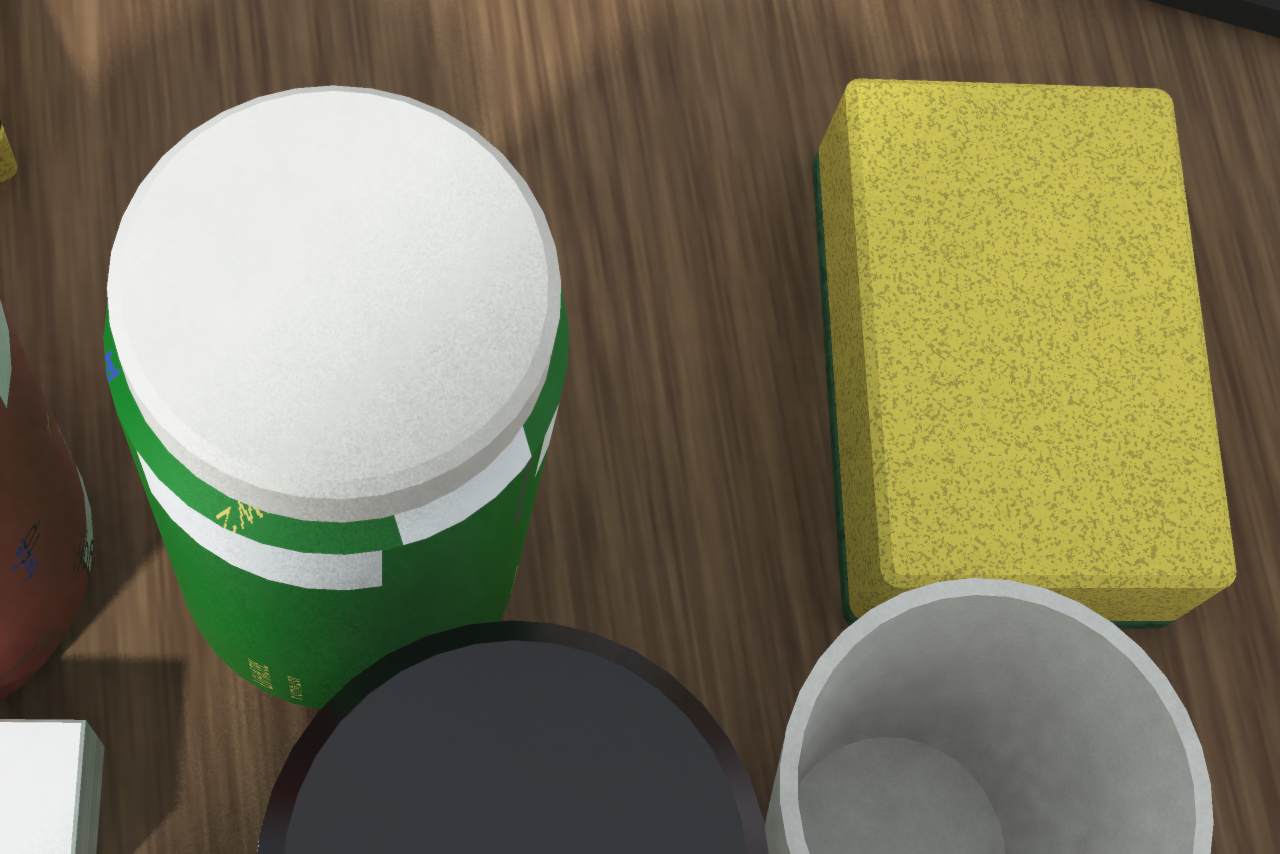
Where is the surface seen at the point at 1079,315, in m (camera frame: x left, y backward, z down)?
(-0.089, -0.405, -0.023)

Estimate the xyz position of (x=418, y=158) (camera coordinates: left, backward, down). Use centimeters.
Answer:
(3.2, -28.5, -3.8)

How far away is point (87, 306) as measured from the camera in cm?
41.8

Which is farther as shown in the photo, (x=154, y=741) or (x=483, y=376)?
(x=154, y=741)

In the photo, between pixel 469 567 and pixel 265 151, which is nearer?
pixel 265 151

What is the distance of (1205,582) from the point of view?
1.279 feet

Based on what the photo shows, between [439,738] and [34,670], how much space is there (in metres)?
0.13

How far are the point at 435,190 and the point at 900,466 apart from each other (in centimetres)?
13.8

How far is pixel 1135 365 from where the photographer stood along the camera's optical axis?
1.321 ft

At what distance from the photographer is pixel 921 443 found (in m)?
0.39

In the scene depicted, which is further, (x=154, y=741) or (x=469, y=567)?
(x=154, y=741)

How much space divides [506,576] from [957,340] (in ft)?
0.35

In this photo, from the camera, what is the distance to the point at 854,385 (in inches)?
16.00

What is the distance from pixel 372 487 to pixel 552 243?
4.5 cm

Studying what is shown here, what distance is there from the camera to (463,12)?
45.2 cm

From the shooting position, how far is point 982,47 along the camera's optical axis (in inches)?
18.36

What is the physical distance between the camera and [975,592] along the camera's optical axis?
0.34 m
